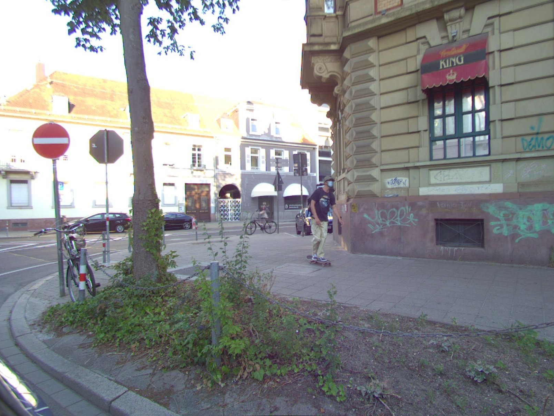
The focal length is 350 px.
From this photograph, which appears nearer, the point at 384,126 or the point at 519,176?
the point at 519,176

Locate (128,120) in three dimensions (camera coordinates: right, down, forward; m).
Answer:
(-2.06, -1.19, 4.88)

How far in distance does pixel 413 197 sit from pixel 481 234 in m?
1.45

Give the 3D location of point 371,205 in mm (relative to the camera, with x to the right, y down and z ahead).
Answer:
(2155, -63, 7800)

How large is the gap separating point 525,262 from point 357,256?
3.08 metres

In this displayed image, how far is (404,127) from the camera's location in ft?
24.6

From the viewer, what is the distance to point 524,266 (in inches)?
234

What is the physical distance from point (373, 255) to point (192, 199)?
2735 centimetres

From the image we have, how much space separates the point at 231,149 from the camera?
35.1m

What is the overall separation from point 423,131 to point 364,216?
217 cm

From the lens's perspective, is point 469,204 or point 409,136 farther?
point 409,136

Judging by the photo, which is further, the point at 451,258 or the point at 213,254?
the point at 213,254

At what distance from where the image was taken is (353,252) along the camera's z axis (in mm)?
8136

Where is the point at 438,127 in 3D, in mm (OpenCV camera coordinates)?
(3416, -1640, 7176)

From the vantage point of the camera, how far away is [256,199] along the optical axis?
3760cm

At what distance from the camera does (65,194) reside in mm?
27753

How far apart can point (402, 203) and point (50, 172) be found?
92.6 ft

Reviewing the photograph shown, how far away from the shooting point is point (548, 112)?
598cm

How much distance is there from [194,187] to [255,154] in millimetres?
8904

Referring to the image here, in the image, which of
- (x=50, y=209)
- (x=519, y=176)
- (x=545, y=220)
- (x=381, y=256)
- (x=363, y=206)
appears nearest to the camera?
(x=545, y=220)

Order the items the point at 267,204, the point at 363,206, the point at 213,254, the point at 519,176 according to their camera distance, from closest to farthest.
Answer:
the point at 519,176
the point at 363,206
the point at 213,254
the point at 267,204

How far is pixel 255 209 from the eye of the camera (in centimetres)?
3717

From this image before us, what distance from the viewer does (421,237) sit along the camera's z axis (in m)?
7.11
